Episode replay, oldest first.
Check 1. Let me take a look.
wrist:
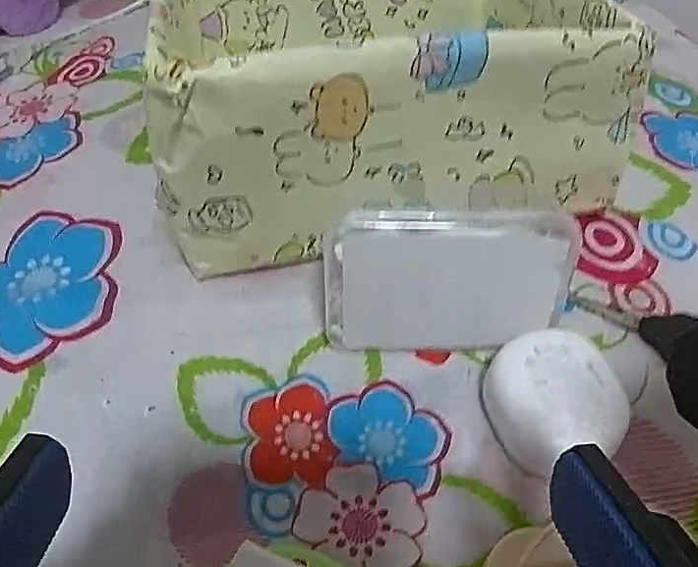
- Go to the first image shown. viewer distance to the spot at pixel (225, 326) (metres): 0.23
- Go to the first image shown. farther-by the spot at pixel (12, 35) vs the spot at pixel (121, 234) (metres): 0.19
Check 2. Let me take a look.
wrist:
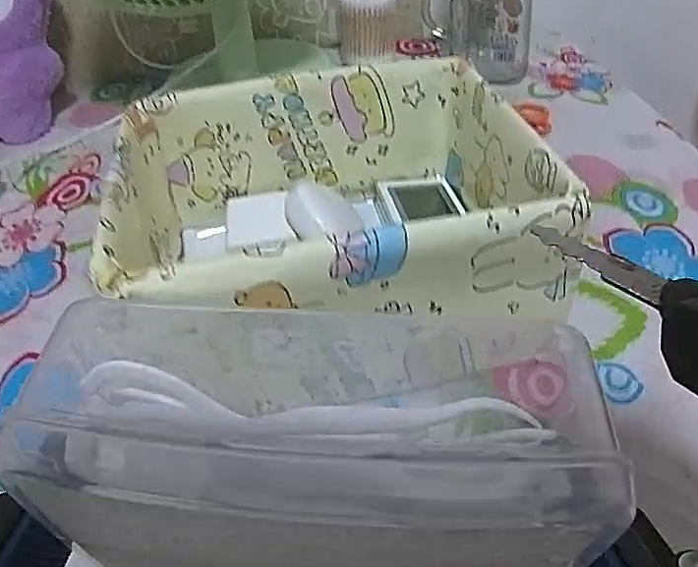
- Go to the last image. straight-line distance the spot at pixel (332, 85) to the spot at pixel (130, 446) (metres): 0.29
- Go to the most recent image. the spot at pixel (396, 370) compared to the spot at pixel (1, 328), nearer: spot at pixel (396, 370)
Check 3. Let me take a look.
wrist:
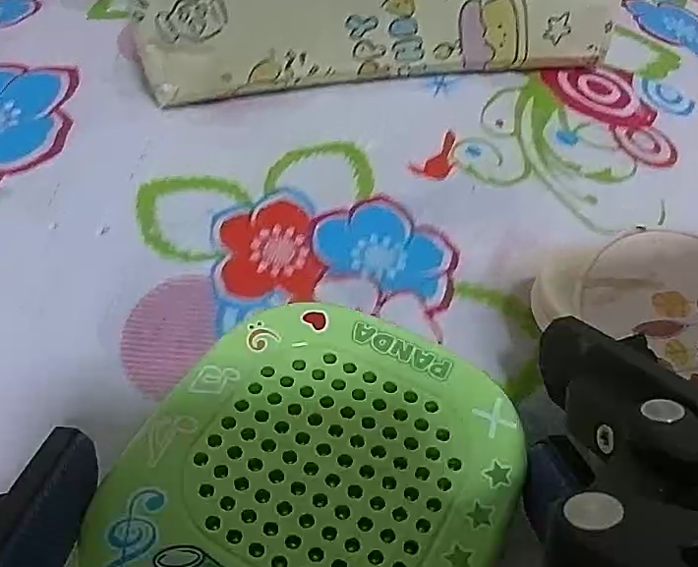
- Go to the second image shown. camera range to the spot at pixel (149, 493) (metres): 0.07
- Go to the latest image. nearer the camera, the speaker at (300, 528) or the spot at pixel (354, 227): speaker at (300, 528)
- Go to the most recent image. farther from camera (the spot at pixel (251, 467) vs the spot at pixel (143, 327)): spot at pixel (143, 327)
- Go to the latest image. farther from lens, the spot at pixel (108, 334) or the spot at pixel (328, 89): spot at pixel (328, 89)
